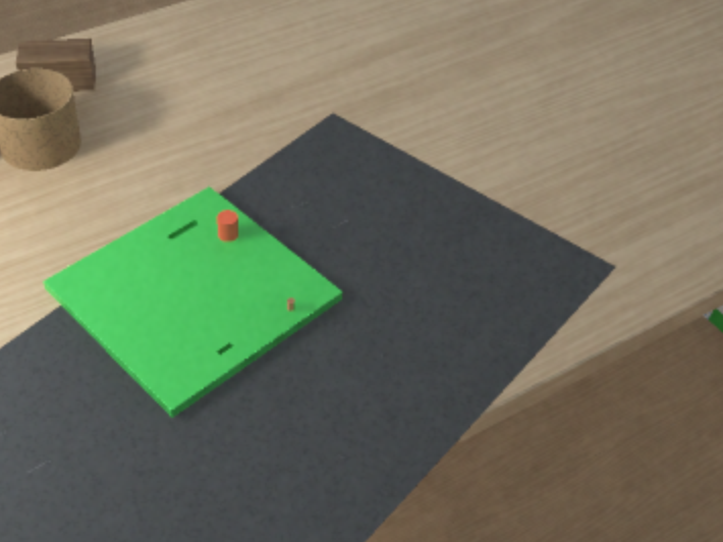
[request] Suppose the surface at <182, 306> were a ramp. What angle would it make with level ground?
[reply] approx. 0°
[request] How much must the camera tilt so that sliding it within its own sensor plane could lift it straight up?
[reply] approx. 46°
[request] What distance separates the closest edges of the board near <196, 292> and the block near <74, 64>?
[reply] approx. 20.6 cm
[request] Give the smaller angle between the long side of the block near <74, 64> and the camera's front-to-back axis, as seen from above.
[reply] approx. 76°
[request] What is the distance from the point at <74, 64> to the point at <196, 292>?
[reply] approx. 32.7 cm
